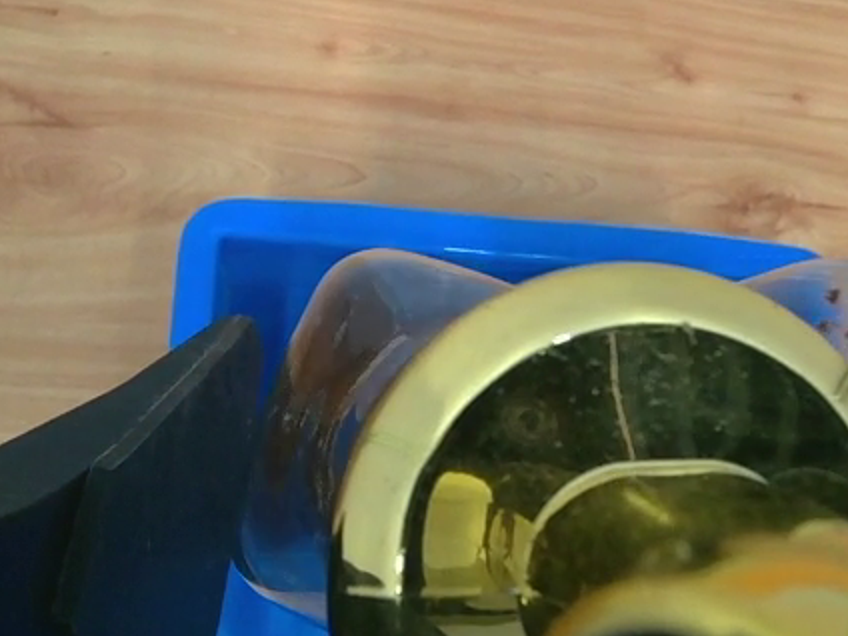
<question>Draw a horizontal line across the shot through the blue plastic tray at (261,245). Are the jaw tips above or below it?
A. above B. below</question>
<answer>B</answer>
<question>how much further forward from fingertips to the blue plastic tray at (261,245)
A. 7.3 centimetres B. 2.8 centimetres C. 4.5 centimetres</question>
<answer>A</answer>
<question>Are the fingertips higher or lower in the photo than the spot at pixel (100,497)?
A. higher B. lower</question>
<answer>A</answer>
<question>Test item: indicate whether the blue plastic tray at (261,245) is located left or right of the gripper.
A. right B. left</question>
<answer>B</answer>
